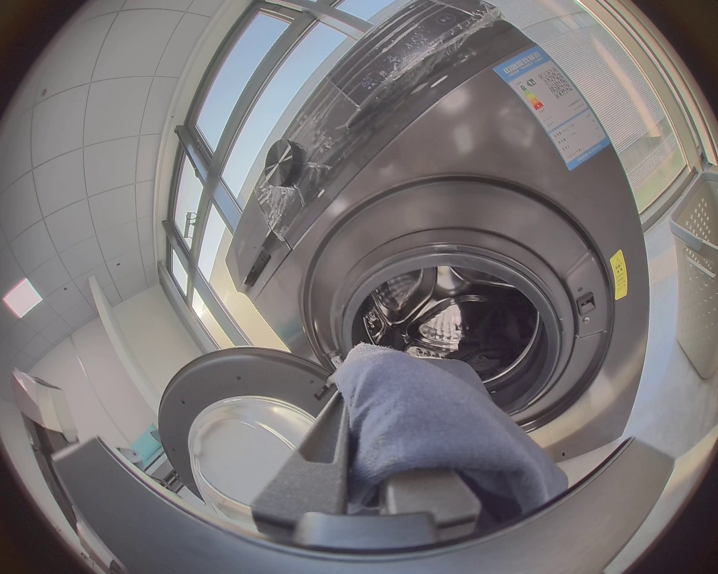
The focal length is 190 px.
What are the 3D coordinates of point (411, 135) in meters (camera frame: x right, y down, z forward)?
(0.048, -0.138, 0.146)

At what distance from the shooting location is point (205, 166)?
1272 millimetres

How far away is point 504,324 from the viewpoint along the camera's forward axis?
1.142 ft

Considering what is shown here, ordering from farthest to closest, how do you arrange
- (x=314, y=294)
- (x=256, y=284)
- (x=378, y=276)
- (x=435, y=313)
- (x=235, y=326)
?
(x=235, y=326), (x=435, y=313), (x=256, y=284), (x=314, y=294), (x=378, y=276)

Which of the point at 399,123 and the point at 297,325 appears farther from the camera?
the point at 297,325

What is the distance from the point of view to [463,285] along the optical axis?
46.1cm

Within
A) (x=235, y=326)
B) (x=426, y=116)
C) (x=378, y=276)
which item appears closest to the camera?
(x=426, y=116)

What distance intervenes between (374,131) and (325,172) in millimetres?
67

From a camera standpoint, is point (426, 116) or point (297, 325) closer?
point (426, 116)

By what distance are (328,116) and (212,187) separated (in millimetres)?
1775

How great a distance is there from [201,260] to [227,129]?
168.2 cm

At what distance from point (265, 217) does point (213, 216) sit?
187.6 centimetres

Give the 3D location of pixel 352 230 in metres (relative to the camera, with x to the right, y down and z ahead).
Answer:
(-0.008, -0.066, 0.222)

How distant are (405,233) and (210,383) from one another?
1.268 ft

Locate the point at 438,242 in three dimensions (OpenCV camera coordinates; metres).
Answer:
(0.082, -0.045, 0.190)

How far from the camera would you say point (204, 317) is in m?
2.77

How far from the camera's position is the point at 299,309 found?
32.5 centimetres

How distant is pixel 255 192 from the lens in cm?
25.6

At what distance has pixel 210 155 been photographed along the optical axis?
1.25 metres

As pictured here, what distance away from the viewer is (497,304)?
1.275ft

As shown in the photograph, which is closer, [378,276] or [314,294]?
[378,276]

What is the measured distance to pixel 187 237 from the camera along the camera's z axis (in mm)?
1844

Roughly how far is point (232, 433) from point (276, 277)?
282 millimetres
